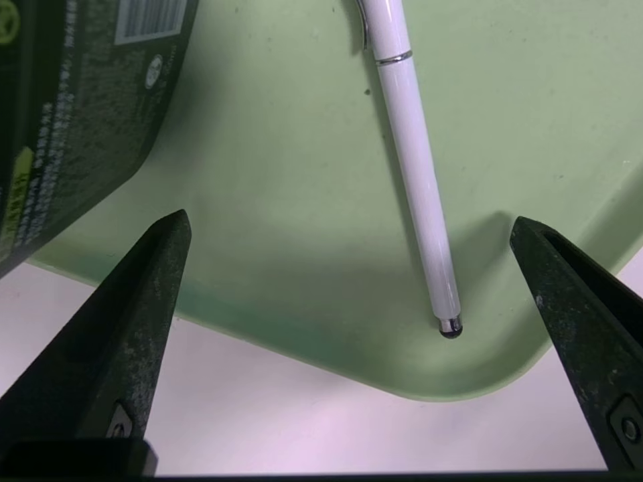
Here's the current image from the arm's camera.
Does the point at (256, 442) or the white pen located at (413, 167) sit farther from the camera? the point at (256, 442)
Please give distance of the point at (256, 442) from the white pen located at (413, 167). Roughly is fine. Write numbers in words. fourteen centimetres
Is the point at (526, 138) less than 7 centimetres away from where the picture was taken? nope
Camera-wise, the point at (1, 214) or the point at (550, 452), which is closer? the point at (1, 214)
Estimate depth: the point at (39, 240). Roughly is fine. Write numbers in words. eight centimetres
